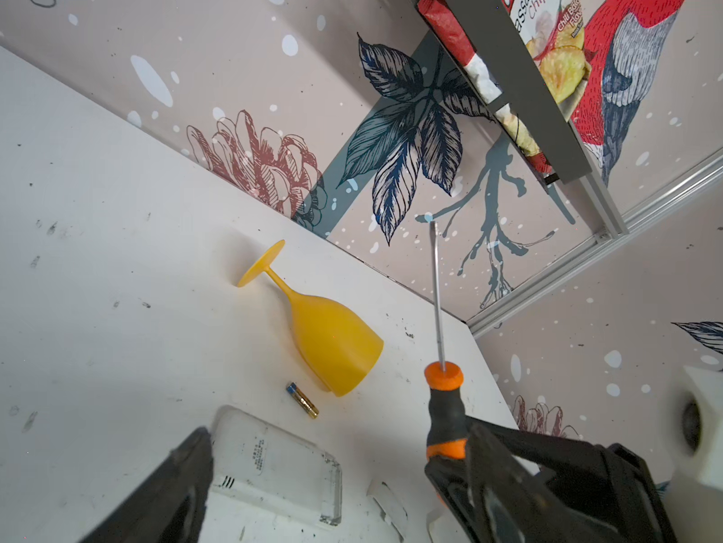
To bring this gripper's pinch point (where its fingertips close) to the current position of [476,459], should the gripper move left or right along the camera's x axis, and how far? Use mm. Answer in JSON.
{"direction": "right", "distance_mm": 41}

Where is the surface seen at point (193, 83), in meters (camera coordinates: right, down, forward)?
(-0.243, -0.252, 0.413)

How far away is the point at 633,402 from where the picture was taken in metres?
0.670

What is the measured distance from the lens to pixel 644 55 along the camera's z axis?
1.788 feet

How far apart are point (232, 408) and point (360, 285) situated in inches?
13.70

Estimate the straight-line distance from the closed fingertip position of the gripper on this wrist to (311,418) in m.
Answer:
0.261

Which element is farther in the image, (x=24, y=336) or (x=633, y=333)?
(x=633, y=333)

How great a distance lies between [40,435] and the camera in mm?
174

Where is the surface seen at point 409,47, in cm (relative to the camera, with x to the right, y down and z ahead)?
(7.0, -31.5, 45.8)

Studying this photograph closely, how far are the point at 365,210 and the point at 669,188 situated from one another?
68.3 centimetres

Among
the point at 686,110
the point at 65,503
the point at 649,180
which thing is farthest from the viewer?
the point at 649,180

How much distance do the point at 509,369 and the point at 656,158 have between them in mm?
544

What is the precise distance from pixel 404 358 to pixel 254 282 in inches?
11.67

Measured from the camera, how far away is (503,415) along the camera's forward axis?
710 mm

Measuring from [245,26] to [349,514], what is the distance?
0.553 metres

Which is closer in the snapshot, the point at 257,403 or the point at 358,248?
the point at 257,403

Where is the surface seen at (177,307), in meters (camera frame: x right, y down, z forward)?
(-0.183, 0.033, 0.287)

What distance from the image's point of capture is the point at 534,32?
0.364 m

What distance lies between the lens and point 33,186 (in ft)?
0.821

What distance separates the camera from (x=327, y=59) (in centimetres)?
44.1

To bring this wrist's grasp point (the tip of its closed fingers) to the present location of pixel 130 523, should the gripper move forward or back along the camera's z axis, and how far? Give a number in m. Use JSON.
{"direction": "back", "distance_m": 0.037}

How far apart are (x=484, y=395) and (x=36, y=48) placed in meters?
0.919

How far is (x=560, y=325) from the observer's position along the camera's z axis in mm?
813

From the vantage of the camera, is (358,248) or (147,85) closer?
(147,85)

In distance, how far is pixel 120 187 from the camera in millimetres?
317

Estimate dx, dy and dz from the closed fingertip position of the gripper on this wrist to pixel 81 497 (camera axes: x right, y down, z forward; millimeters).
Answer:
(-161, 79, 78)

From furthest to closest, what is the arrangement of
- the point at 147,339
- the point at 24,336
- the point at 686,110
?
the point at 686,110 → the point at 147,339 → the point at 24,336
